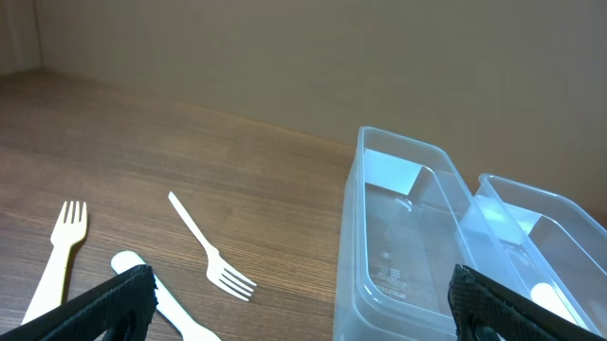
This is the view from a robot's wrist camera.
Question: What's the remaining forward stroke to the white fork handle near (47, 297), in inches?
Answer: 3.7 in.

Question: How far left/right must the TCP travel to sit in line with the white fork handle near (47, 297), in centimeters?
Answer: 19.4 cm left.

